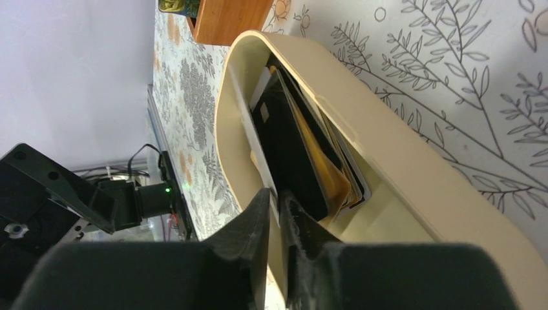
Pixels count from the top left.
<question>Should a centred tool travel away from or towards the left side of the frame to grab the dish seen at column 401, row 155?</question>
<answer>away from</answer>
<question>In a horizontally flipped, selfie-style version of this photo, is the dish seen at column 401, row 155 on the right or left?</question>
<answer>left</answer>
